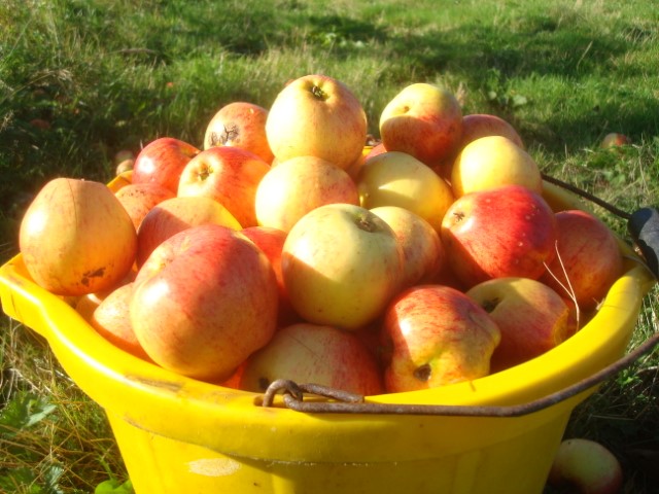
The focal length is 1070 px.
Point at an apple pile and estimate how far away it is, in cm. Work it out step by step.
Location: (324, 248)
Edges: (20, 244), (617, 248)
Span in pixels = sqrt((617 - 20)^2 + (248 - 244)^2) = 597 px
Actual span: about 35.5 cm
Depth = focal length * actual span / span in pixels = 1070 * 35.5 / 597 = 63.6 cm
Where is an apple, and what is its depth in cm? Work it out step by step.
Location: (204, 303)
Edges: (167, 368), (243, 235)
Span in pixels = sqrt((243 - 167)^2 + (368 - 235)^2) = 153 px
Actual span: about 8.0 cm
Depth = focal length * actual span / span in pixels = 1070 * 8.0 / 153 = 55.9 cm
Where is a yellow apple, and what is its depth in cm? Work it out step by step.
Location: (301, 190)
Edges: (255, 205), (349, 175)
Span in pixels = sqrt((349 - 255)^2 + (205 - 175)^2) = 99 px
Actual span: about 6.2 cm
Depth = focal length * actual span / span in pixels = 1070 * 6.2 / 99 = 67.0 cm
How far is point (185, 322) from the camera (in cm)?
54.6
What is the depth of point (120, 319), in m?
0.596
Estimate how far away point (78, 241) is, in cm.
61.8
